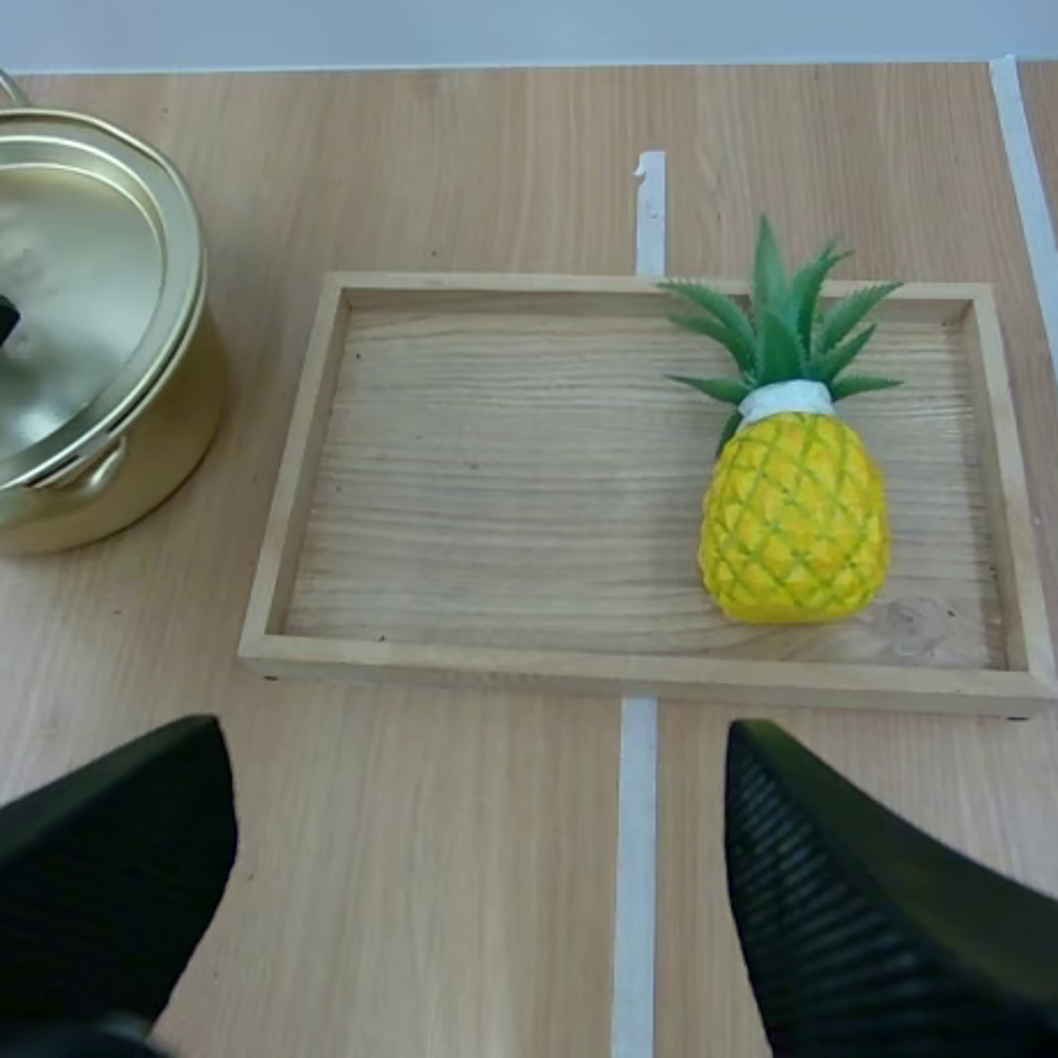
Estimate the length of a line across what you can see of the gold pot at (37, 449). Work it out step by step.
Actual span ≈ 16.7 cm
Edges: (31, 106), (31, 550)
Span in the image = 550 - 106 = 444 px
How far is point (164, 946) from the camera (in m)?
0.10
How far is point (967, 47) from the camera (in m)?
0.41
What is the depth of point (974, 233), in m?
0.37
